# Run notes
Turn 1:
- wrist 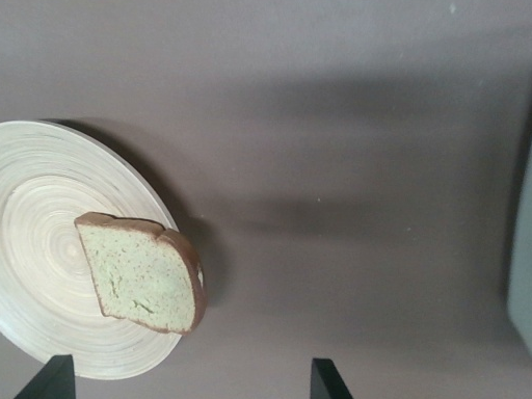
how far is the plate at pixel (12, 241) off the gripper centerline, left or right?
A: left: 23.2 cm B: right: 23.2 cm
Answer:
A
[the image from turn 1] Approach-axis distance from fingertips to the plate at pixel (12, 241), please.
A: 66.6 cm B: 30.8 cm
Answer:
B
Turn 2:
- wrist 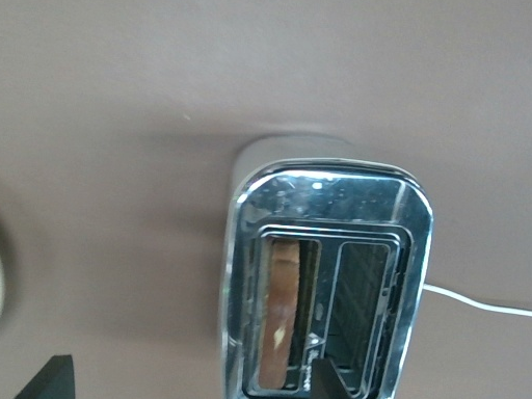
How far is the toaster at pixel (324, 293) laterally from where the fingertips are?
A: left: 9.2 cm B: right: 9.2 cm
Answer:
B
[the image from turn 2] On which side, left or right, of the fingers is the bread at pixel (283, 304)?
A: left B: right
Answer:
B
